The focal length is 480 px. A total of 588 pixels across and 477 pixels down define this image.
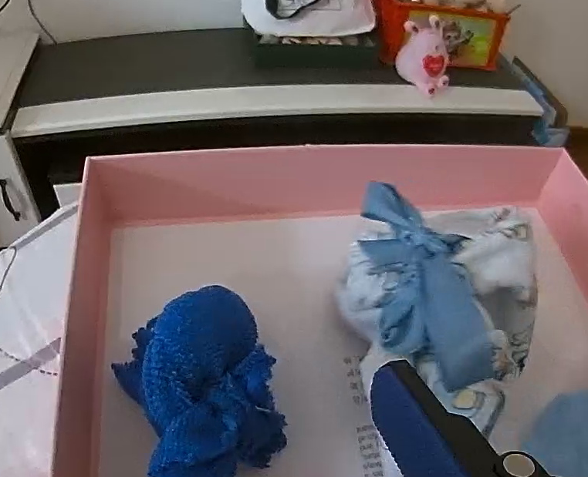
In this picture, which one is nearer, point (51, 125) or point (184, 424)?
point (184, 424)

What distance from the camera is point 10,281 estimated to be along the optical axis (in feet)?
0.739

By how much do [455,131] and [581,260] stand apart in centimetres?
85.9

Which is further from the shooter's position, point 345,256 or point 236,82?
point 236,82

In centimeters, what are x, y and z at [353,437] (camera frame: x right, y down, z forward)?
(2.8, 8.3, 19.1)

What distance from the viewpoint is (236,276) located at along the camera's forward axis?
236mm

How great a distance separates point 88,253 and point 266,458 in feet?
0.379

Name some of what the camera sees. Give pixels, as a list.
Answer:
- boxed bundles (206,386)

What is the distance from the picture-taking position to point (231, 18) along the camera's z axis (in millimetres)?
1106

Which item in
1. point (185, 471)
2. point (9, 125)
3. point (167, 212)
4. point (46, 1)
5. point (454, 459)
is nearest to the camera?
point (454, 459)

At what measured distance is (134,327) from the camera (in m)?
0.207

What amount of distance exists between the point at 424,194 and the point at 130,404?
7.62 inches

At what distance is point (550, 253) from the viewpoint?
278 millimetres

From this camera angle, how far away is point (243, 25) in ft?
3.708

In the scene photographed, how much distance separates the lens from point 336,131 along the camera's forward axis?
0.994 meters

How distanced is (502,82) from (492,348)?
46.14 inches

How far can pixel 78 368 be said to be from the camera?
165mm

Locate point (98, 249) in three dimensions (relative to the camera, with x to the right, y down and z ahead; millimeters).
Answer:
(-91, 5, 211)
